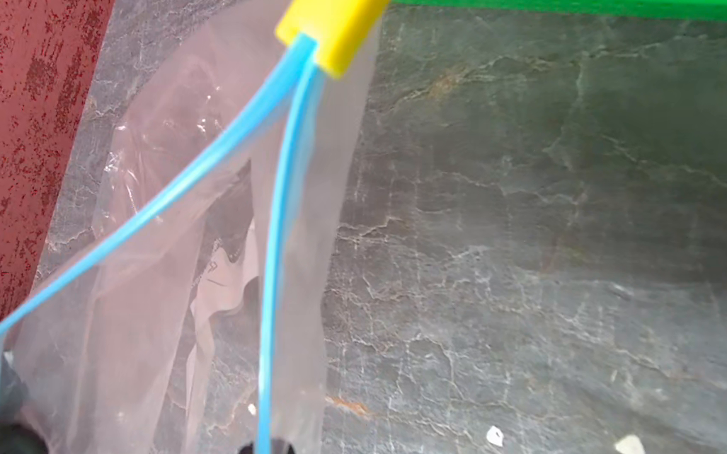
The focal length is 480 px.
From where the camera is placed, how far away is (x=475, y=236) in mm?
252

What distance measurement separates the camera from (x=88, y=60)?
49.8 cm

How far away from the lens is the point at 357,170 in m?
0.288

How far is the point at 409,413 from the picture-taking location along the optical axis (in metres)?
0.254

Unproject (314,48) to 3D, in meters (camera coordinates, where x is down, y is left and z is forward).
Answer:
(-0.028, 0.008, 0.078)

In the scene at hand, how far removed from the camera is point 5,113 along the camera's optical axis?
0.435m

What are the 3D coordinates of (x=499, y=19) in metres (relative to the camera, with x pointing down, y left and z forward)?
(-0.099, -0.066, 0.261)

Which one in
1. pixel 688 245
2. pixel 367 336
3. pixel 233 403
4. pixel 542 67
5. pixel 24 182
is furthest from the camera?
pixel 24 182

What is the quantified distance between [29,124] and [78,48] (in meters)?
0.100

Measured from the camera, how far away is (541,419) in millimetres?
229

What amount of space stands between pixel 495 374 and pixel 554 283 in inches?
1.82

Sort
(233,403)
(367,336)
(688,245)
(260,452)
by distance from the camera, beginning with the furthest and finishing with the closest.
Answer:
1. (233,403)
2. (367,336)
3. (688,245)
4. (260,452)

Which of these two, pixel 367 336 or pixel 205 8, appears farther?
pixel 205 8

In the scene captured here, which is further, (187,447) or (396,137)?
(187,447)

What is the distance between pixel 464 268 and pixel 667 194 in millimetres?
82

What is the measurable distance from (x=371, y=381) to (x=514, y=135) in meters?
0.137

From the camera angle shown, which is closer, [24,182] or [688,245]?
[688,245]

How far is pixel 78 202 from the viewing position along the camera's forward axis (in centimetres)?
43.8

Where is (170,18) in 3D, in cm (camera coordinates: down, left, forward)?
(-18.0, 17.6, 40.4)

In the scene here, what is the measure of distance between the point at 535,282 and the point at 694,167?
0.070m

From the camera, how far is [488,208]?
9.86 inches

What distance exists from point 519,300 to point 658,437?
0.209 feet

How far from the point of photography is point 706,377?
0.681 feet
